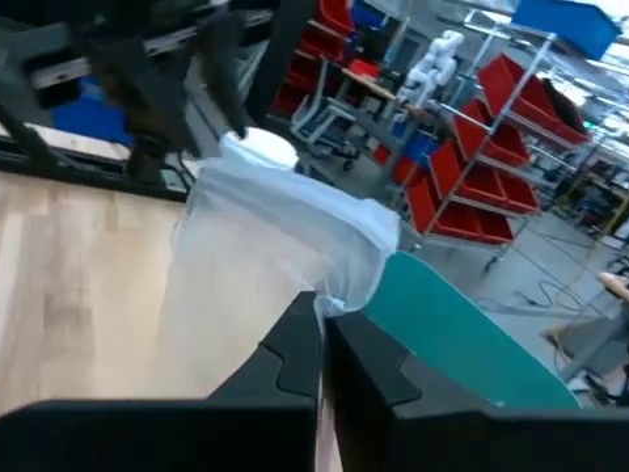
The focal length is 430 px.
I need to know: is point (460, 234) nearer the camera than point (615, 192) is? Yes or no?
Yes
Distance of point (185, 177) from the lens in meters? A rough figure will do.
0.7
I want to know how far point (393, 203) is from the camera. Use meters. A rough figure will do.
3.6
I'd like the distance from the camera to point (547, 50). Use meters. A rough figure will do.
2.9
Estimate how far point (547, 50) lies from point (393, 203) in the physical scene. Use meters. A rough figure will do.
1.5
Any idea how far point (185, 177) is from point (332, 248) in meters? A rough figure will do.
0.6
